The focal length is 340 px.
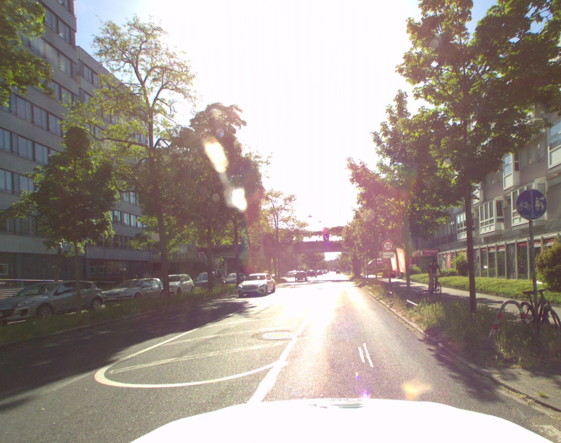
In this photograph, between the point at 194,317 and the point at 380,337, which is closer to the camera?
the point at 380,337

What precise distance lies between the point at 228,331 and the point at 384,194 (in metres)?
7.76

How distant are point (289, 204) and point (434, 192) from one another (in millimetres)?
38264

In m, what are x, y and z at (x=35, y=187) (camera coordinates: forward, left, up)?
(12.55, 7.74, 0.97)

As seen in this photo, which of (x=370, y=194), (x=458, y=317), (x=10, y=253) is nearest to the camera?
(x=458, y=317)

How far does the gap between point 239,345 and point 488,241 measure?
26.7 metres

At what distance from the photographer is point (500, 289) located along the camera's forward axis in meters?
13.4

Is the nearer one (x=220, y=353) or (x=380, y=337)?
(x=220, y=353)

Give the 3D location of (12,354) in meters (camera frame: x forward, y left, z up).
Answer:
(8.28, 5.94, -3.01)

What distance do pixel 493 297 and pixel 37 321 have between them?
1655cm

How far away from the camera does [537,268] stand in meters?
10.9

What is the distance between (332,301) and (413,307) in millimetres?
7235

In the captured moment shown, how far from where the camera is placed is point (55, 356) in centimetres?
751

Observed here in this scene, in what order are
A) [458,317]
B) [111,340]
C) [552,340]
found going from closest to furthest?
[552,340]
[458,317]
[111,340]

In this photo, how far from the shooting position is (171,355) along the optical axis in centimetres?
648

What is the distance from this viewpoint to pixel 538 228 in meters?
19.3

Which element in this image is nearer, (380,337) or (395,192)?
(380,337)

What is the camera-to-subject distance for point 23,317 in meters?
12.6

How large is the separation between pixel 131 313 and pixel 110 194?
4621 millimetres

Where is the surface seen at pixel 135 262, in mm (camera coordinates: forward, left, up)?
(60125, 23483, -7006)

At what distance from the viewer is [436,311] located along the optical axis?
881cm

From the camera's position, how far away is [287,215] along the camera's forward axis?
55507mm

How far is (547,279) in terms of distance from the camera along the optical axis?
1068 centimetres
